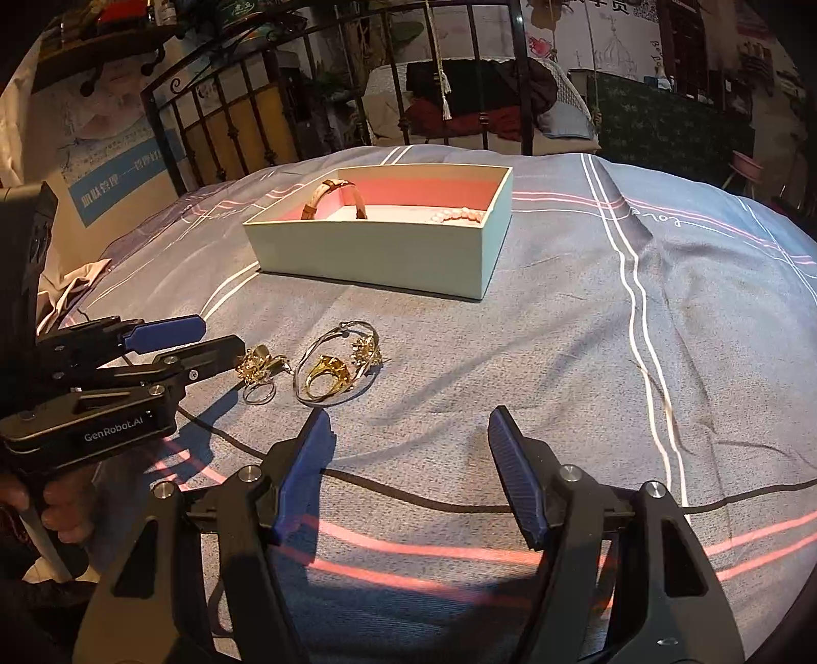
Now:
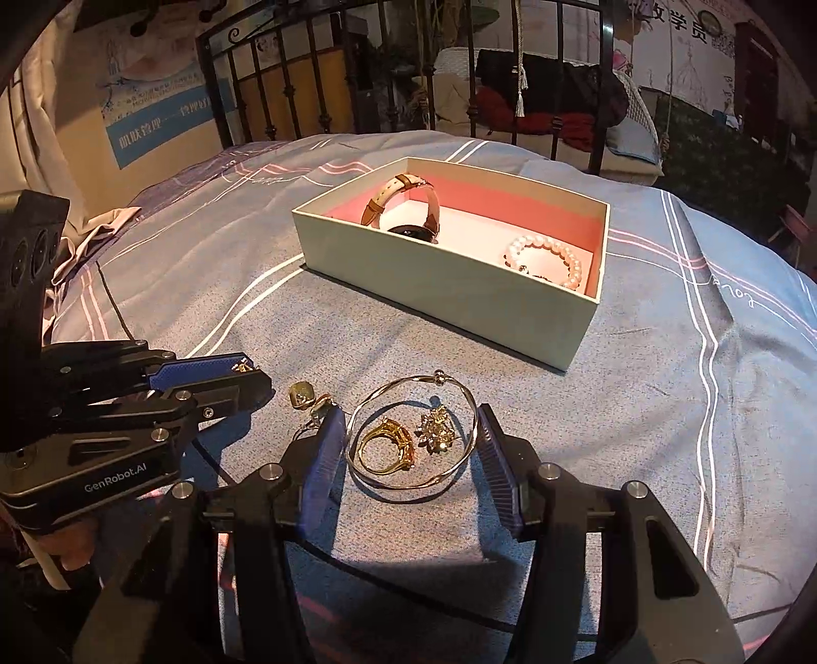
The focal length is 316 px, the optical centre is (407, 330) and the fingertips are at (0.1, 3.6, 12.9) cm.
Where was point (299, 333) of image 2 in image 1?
[259, 316]
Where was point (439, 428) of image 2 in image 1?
[368, 351]
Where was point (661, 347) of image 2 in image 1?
[574, 266]
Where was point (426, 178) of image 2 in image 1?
[349, 180]
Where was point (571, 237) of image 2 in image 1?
[485, 204]
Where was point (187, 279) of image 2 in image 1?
[162, 301]
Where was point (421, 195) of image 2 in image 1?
[349, 197]
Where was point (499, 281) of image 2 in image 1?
[408, 233]
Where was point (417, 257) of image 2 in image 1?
[344, 233]
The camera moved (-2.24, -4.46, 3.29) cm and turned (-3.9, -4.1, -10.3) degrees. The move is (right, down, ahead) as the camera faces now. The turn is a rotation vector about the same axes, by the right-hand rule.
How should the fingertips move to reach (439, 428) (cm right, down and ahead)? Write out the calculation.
In image 1: (368, 351)
Lens distortion: small
Corrected for the turn = (368, 351) rotated by (3.9, 4.1, 10.3) degrees = (390, 324)
Parallax in y = 324 - 428 = -104 px
Pixels from centre = 324 - 330 = -6 px
Depth = (focal length * move down - pixels from centre * move ahead) / parallax = (316 * (-4.46) - (-6) * 3.29) / (-104) = (-1409.36 - (-19.74)) / (-104) = -1389.62 / (-104) = 13.4 cm
Right of the camera ≈ 1.4 cm
Down from the camera ≈ 4.3 cm
From the fingertips = (right, down, depth) - fingertips = (1.4, 4.3, 13.4) - (0.1, 3.6, 12.9) = (1.3, 0.7, 0.5) cm
Is that point where the fingertips would close? yes
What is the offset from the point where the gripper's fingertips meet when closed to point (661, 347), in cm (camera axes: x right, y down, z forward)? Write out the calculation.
In image 1: (574, 266)
Lens distortion: too large to triangulate
Estimated depth ≈ 15.2 cm
Right of the camera ≈ 16.2 cm
Down from the camera ≈ 1.1 cm
From the fingertips = (right, down, depth) - fingertips = (16.2, 1.1, 15.2) - (0.1, 3.6, 12.9) = (16.1, -2.5, 2.3) cm
Is that point where the fingertips would close? no
